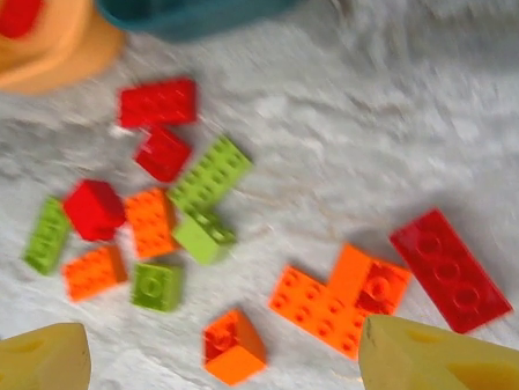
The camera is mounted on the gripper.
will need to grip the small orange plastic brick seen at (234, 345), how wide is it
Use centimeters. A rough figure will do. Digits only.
4
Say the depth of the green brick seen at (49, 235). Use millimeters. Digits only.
391
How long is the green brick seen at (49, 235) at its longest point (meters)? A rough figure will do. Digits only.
0.06
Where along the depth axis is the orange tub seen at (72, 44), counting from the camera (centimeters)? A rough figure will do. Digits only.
33
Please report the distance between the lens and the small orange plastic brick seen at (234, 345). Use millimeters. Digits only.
291
